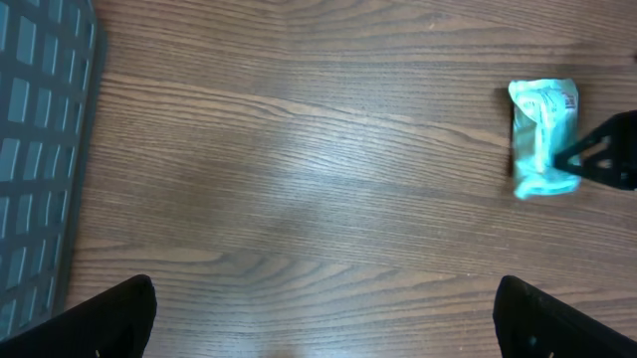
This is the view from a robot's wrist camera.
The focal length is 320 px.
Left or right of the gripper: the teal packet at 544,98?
right
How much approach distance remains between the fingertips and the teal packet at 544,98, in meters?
about 0.265m
